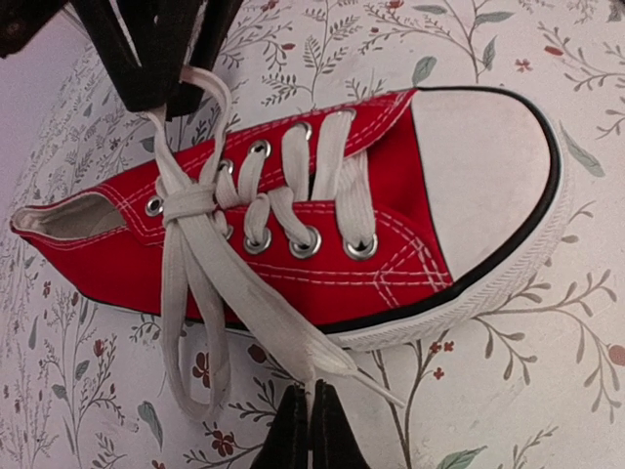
Which sits closer to the camera, the spot at <241, 191> or the spot at <400, 298>, in this frame?

spot at <400, 298>

I want to know how far the spot at <278, 147> is from the camera. [centimeters]

11.2

distance from camera to the spot at <487, 408> (centimeters)?

9.4

Which one is more distant from the lens: the spot at <162, 271> or the spot at <485, 154>?

spot at <162, 271>

Work out how far the spot at <394, 338> is from the camera's viewpoint. [centimeters]

9.6

